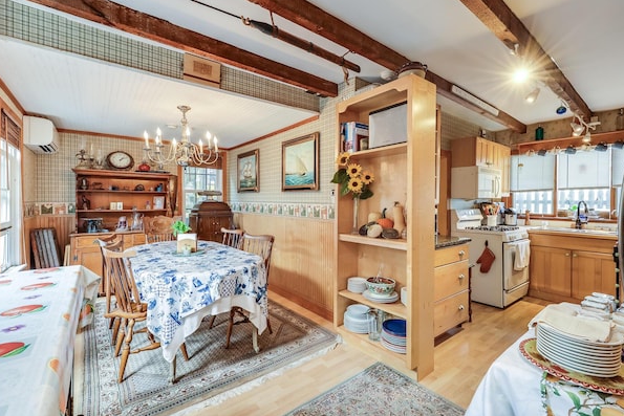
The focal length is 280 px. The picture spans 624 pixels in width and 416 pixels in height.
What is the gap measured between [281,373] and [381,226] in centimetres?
135

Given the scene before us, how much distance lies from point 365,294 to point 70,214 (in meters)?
4.32

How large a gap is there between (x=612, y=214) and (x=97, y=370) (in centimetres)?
585

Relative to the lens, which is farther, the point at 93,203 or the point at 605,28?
the point at 93,203

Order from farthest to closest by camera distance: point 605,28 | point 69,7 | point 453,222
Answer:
point 453,222
point 605,28
point 69,7

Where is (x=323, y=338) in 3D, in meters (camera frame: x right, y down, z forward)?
(0.11, 1.21, 2.63)

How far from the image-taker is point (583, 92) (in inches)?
123

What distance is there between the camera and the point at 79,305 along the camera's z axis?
4.50ft

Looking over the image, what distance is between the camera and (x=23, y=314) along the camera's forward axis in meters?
1.06

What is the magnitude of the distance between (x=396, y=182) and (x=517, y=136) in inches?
134

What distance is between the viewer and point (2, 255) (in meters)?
2.62

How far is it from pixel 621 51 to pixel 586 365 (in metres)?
2.85

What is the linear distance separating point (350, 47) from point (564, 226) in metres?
4.13

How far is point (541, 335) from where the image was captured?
0.87 meters

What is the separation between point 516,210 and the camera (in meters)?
4.48

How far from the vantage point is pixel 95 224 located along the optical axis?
13.6 ft

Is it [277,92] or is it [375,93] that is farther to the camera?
[277,92]

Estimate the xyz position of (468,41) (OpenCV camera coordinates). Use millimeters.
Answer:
(1178, -1257, 2142)

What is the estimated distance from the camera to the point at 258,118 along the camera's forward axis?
11.5 feet

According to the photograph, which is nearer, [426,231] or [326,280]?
[426,231]

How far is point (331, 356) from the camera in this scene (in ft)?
7.74

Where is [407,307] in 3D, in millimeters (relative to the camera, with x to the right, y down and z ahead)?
(667, 696, 1997)

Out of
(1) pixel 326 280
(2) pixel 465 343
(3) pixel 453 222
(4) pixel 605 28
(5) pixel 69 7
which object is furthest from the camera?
(3) pixel 453 222
